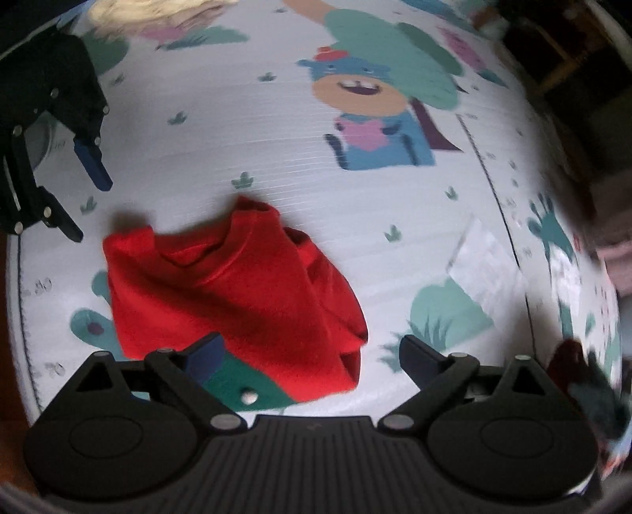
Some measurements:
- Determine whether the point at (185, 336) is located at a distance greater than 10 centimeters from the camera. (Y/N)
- Y
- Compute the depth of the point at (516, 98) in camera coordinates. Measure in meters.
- 0.616 meters
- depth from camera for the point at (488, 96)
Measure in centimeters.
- 55.1 centimeters
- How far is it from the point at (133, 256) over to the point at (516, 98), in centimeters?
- 101.1 centimeters
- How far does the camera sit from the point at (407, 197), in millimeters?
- 391 millimeters
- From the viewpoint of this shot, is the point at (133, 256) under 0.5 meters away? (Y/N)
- Y
